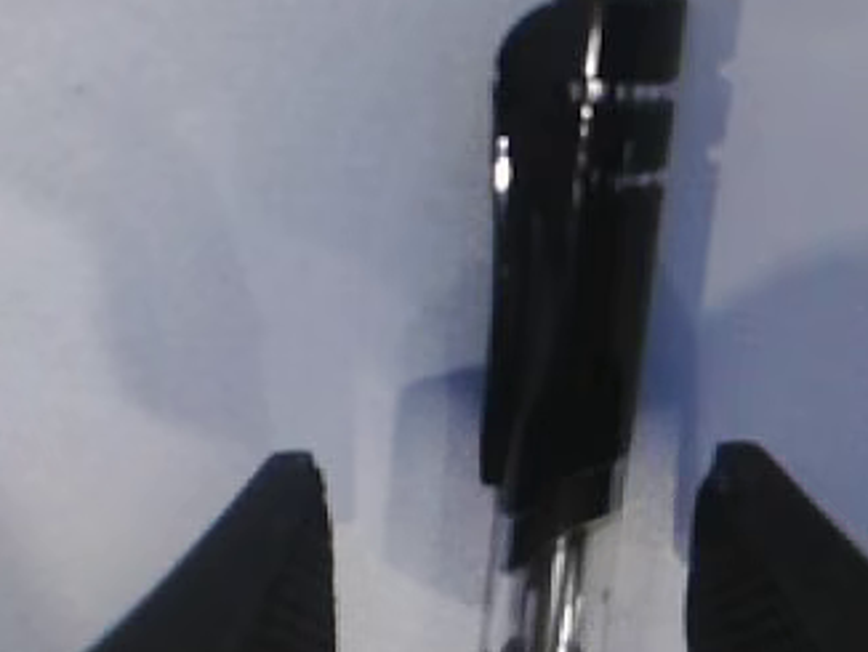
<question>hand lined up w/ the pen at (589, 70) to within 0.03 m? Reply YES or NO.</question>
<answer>NO.</answer>
